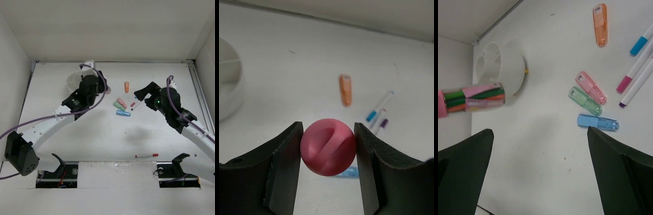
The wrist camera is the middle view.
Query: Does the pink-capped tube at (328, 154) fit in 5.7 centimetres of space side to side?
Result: yes
